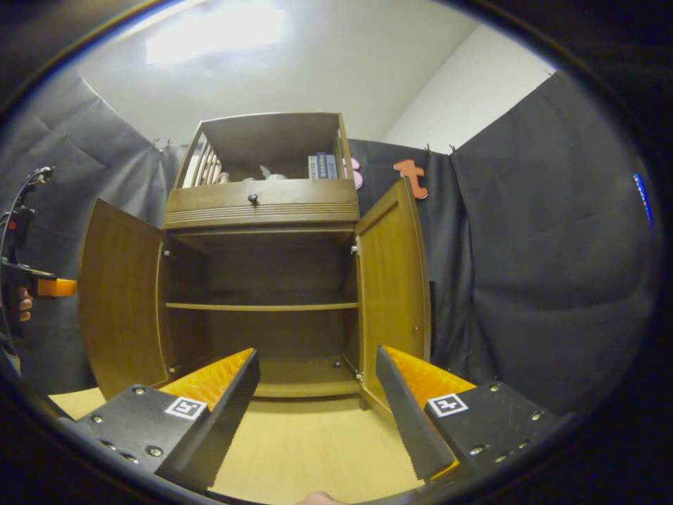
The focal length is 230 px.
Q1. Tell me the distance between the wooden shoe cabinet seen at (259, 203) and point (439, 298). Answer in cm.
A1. It's about 106.7 cm.

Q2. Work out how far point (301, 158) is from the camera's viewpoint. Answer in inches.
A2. Estimated at 40.3 in.

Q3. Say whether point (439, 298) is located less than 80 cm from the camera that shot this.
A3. No

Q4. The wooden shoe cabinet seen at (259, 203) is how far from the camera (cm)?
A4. It's roughly 55.8 cm from the lens.

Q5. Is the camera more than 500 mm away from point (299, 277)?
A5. Yes

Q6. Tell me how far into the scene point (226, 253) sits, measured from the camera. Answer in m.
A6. Its depth is about 0.811 m.

